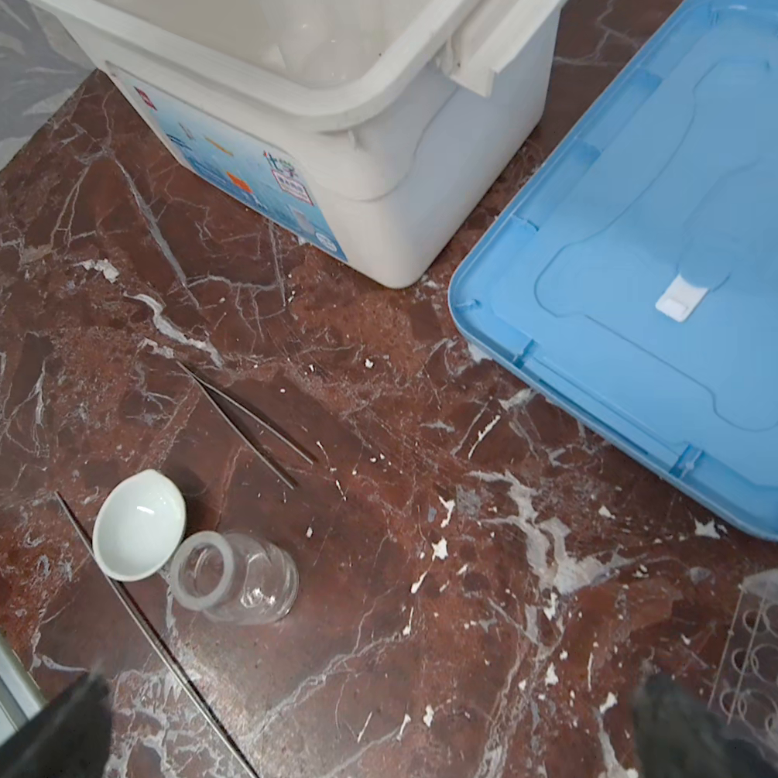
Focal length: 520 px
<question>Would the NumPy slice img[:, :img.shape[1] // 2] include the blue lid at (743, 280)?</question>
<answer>no</answer>
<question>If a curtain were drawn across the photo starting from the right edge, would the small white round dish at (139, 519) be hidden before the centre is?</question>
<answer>no</answer>
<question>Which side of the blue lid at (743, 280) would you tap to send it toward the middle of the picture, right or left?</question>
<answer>right</answer>
